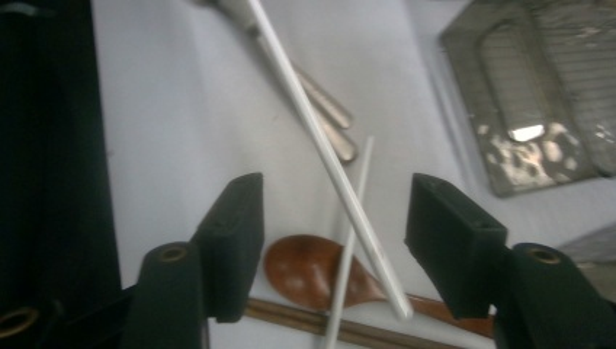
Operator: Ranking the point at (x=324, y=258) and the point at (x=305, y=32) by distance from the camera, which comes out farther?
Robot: Looks like the point at (x=305, y=32).
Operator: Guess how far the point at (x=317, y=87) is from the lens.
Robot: It's 228 millimetres away.
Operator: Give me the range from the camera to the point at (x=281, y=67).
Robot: Roughly 222 millimetres.
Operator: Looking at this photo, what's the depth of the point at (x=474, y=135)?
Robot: 252 millimetres, roughly.
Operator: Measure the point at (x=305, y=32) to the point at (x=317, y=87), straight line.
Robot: That's roughly 48 millimetres.
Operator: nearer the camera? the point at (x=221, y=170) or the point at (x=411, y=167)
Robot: The point at (x=221, y=170) sits closer.
